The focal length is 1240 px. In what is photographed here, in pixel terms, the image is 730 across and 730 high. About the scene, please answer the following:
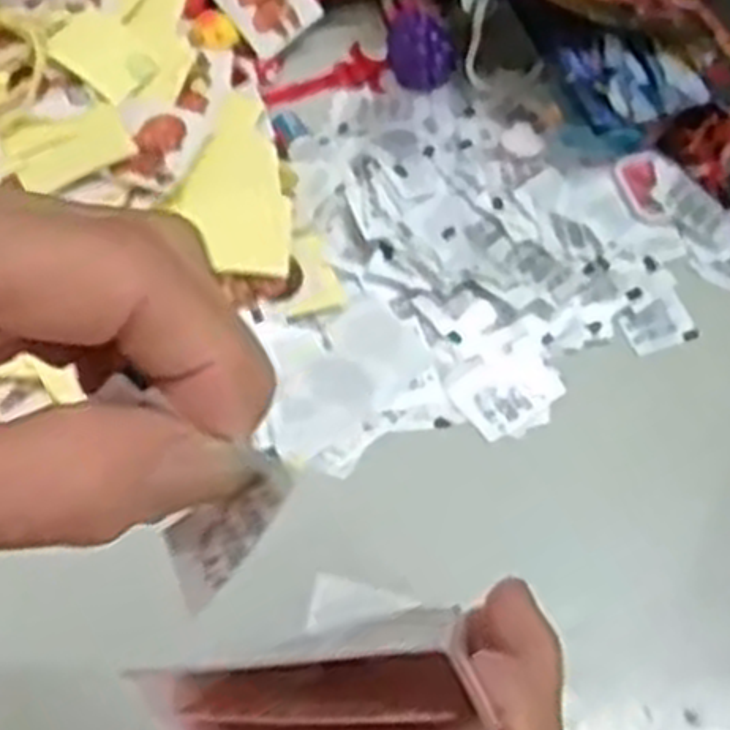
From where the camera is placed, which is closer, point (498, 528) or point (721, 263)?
point (498, 528)

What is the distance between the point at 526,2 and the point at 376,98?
0.070 meters

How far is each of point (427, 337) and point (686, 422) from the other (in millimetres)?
90

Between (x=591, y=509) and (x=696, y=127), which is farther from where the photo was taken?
(x=696, y=127)

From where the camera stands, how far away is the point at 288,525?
401mm

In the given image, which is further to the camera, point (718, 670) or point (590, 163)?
point (590, 163)

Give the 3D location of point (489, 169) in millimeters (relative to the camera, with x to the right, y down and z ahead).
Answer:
(45, -71, 448)

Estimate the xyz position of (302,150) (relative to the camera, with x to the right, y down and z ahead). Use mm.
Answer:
(-23, -81, 461)

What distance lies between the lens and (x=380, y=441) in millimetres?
413

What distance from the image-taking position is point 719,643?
1.269ft

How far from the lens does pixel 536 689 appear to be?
1.028 ft

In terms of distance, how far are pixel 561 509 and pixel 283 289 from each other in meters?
0.121

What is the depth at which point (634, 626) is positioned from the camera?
1.280ft

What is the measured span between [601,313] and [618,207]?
43 millimetres

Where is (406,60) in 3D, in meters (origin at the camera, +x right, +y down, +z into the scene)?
(0.016, -0.115, 0.464)

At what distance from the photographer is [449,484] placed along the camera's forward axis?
41.0 centimetres

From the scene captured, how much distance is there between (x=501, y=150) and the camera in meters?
0.452

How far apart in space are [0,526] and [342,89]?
0.330m

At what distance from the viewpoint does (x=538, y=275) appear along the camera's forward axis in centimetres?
43.2

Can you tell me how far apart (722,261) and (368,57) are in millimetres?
158

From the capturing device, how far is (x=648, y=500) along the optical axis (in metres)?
0.408
